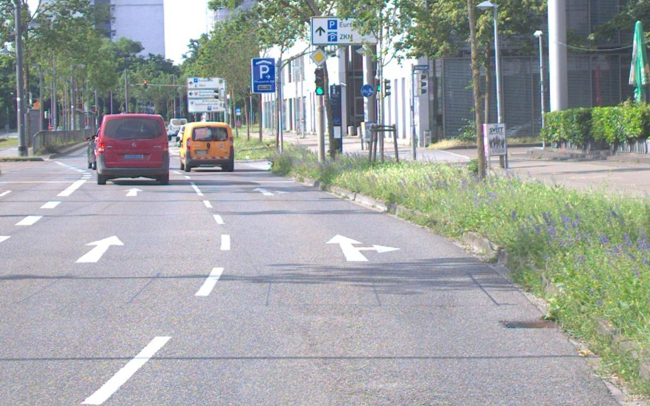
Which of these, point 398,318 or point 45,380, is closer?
point 45,380

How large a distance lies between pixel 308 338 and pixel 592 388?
9.27ft

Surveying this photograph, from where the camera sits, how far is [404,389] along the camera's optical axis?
10.1 meters

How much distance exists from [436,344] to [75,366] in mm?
2496

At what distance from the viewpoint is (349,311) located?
14.3m

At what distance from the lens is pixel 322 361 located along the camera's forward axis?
11.3 metres

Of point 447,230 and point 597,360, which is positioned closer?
point 597,360

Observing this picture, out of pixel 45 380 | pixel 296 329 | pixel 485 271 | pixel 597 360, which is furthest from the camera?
pixel 485 271

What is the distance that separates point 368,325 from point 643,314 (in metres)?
2.29

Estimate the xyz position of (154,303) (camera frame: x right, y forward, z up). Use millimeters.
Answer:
(-1364, 14670, -802)

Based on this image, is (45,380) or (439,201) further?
(439,201)

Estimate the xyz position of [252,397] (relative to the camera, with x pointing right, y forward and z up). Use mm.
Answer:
(-390, 9850, -1034)

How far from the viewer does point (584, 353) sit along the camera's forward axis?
1174 cm

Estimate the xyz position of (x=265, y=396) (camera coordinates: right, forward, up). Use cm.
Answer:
(-32, 980, -103)

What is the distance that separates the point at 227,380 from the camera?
1054 centimetres

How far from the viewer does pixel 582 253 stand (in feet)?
50.8

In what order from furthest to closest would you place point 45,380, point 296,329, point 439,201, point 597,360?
point 439,201 → point 296,329 → point 597,360 → point 45,380

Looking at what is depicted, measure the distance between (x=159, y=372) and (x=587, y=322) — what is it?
370cm

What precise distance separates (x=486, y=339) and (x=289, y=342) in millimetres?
1343

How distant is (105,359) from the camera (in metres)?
11.3

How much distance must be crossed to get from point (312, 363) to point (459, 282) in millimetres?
5649

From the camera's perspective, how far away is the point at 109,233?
23359 millimetres

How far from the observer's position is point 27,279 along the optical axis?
16.8 metres
